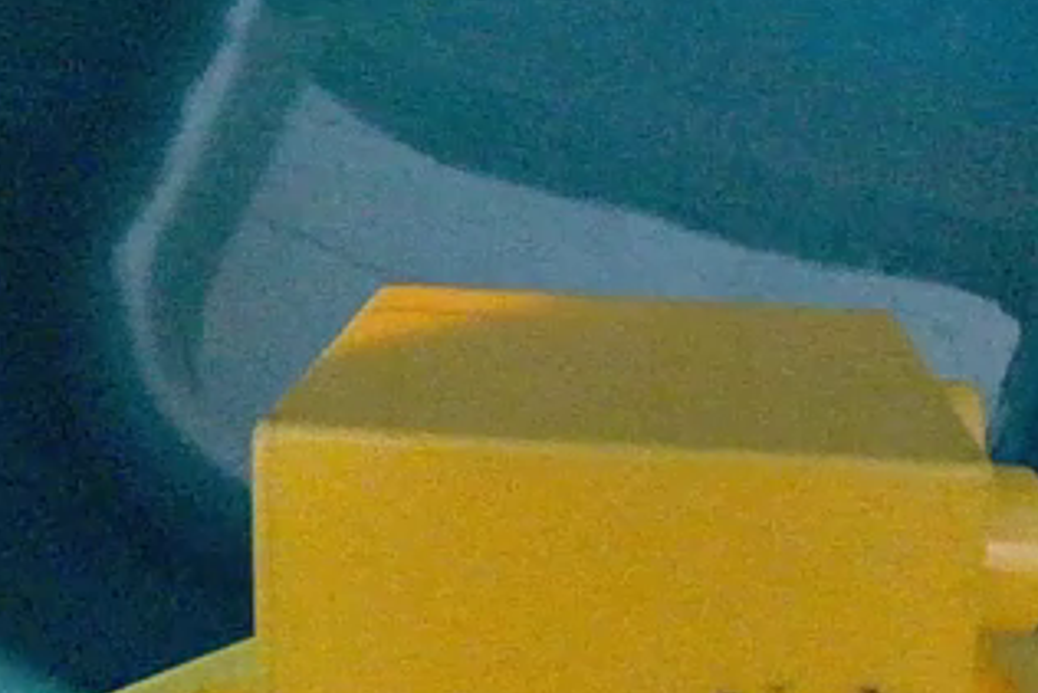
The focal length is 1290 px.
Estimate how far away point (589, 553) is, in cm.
6.4
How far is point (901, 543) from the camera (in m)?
0.063
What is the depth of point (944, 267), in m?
0.187
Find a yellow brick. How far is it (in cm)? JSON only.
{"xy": [609, 691], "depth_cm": 6.4}
